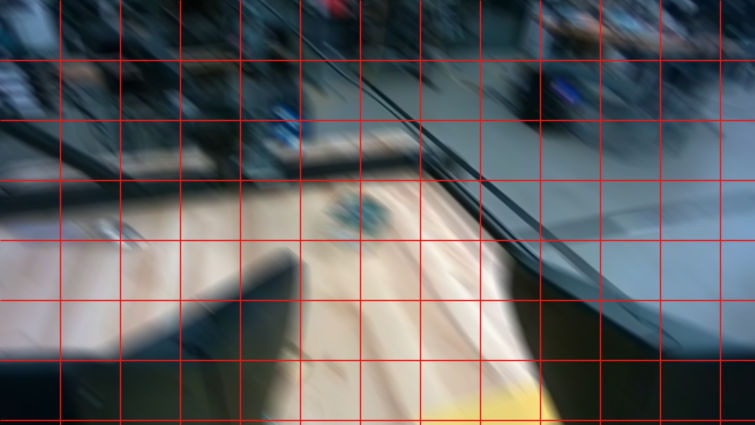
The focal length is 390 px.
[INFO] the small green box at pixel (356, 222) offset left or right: Left 3.8 cm.
